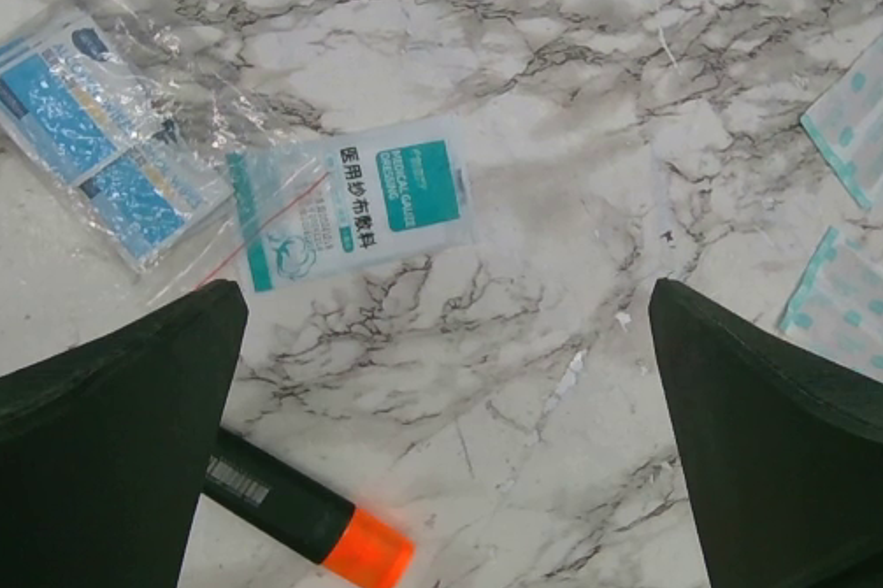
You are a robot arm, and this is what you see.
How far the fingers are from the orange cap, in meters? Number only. 0.188
